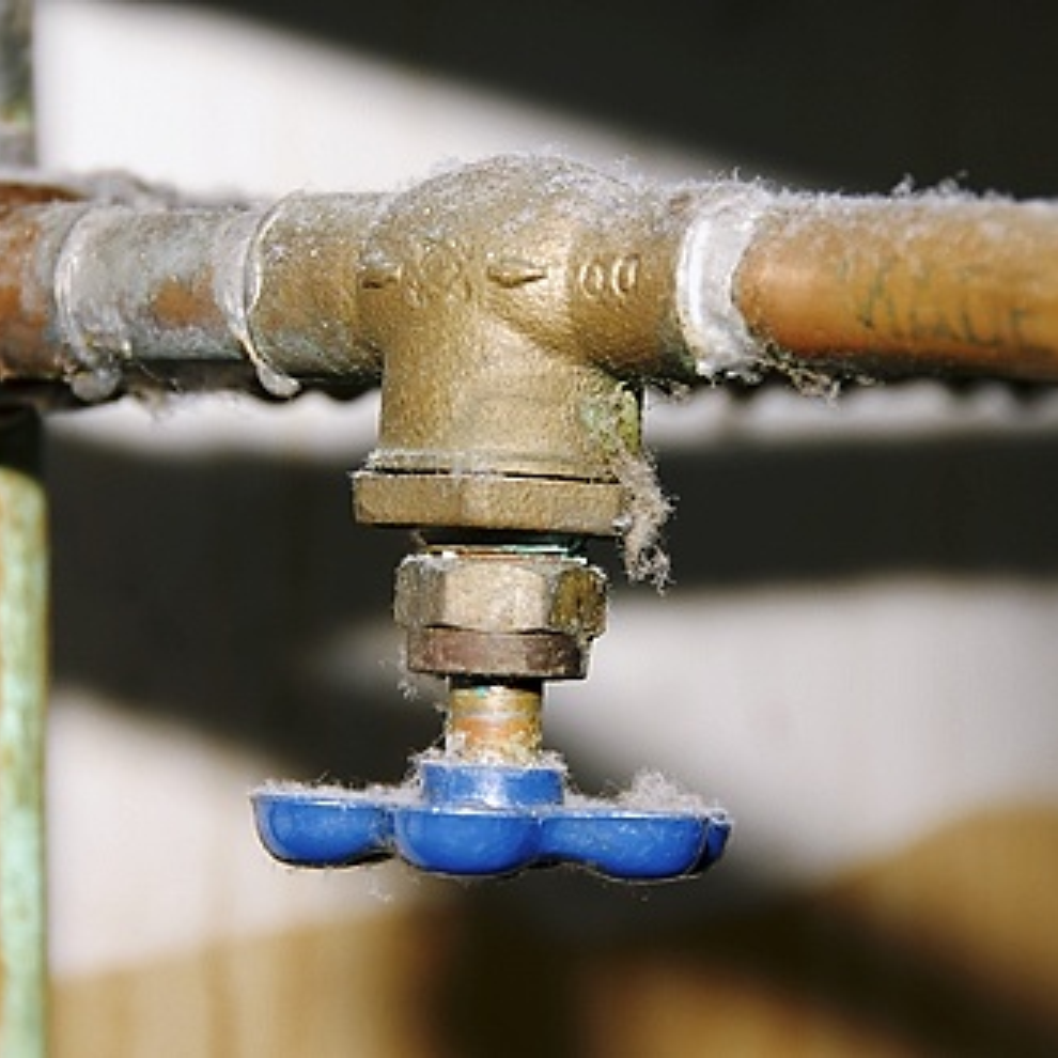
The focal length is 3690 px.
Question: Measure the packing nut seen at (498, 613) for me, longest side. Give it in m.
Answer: 0.020m, roughly.

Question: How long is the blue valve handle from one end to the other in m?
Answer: Around 0.046m long.

